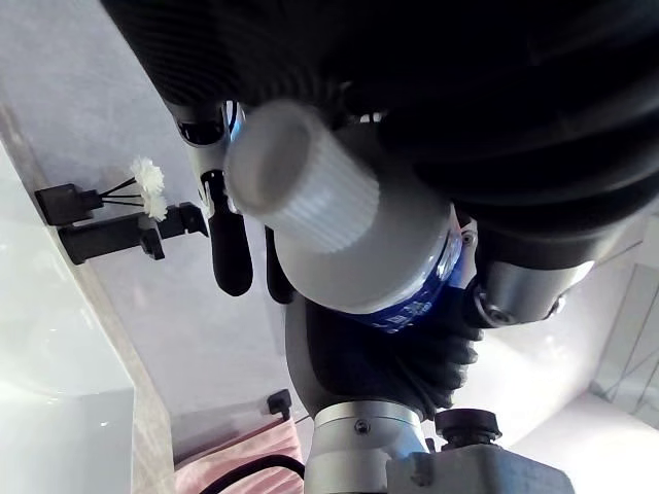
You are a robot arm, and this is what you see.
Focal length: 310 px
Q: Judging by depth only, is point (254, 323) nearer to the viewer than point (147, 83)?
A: no
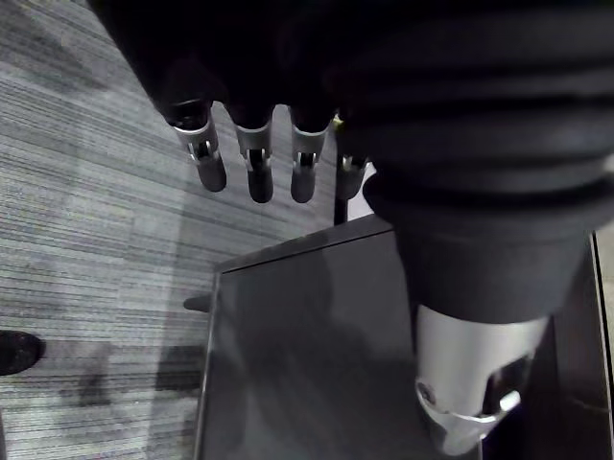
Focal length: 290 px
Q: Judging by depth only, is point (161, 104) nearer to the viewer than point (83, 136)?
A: yes
